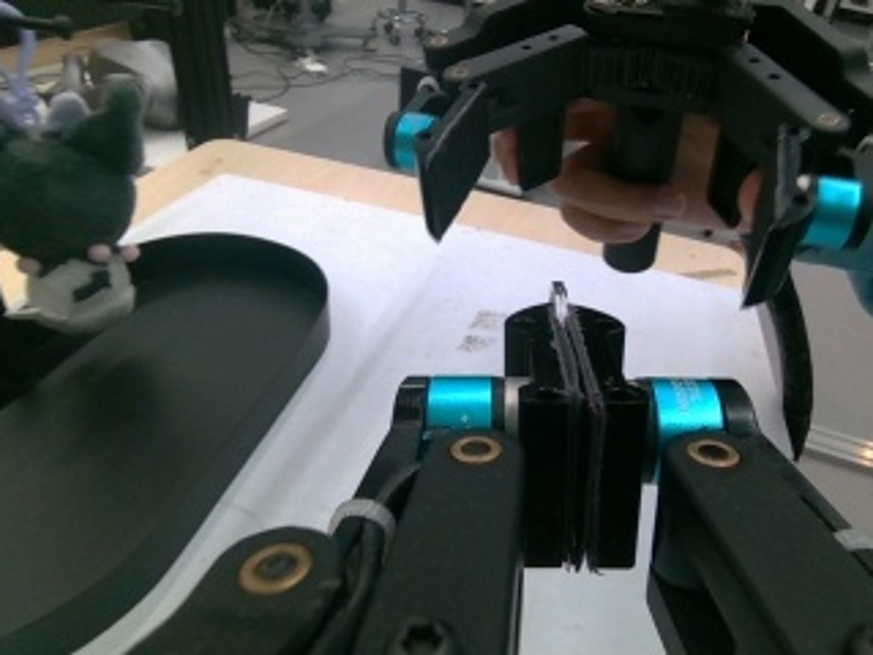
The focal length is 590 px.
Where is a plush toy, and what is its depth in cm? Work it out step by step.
Position in the image: (45, 170)
Endpoints: (34, 122), (50, 326)
Apparent size = √((50 − 34)² + (326 − 122)²) = 205 px
Actual size ≈ 9.8 cm
Depth = focal length × actual size ÷ apparent size = 590 × 9.8 ÷ 205 = 28.2 cm
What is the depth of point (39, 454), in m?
0.293
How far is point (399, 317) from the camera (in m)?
0.420
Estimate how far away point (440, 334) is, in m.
0.412
